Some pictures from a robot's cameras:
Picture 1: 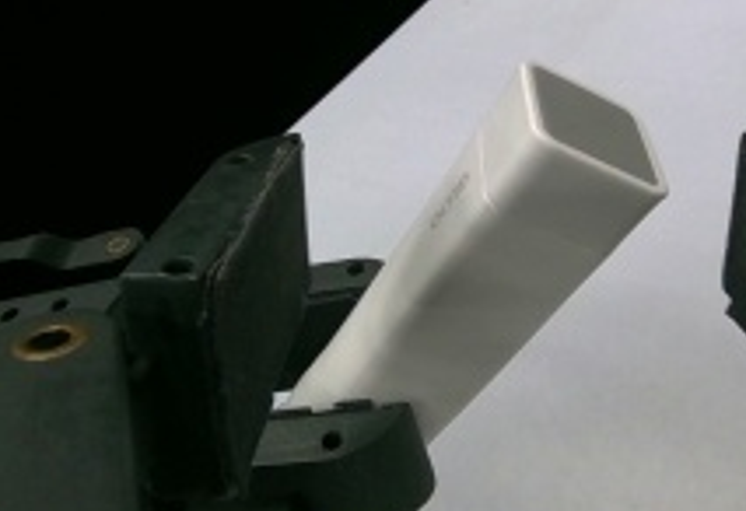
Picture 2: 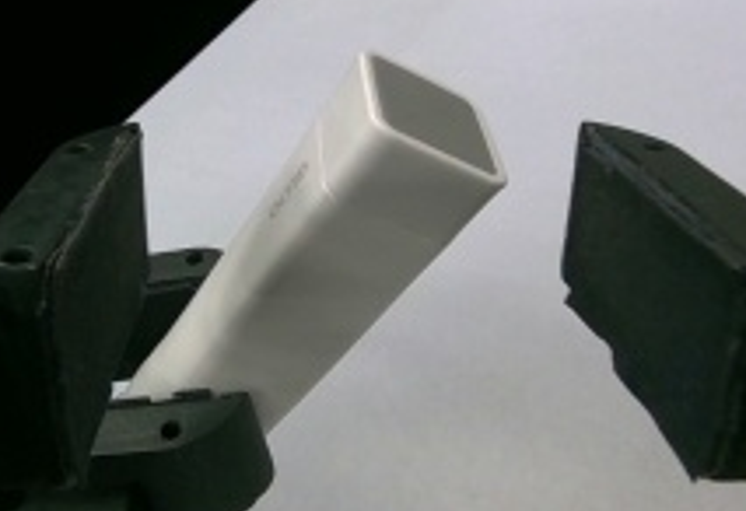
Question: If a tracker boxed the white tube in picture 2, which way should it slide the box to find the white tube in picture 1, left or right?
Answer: right

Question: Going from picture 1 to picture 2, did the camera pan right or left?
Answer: right

